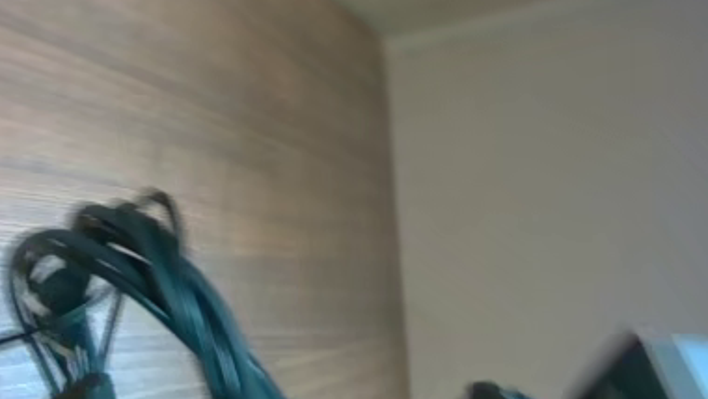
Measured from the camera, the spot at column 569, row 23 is 96 cm away.
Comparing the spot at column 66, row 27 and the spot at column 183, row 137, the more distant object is the spot at column 183, row 137.
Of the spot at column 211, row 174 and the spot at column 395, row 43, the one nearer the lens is the spot at column 211, row 174.
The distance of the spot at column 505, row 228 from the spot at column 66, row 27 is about 71 cm.
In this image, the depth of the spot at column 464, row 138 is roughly 100 cm.
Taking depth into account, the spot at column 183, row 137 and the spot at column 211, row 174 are 5 cm apart.
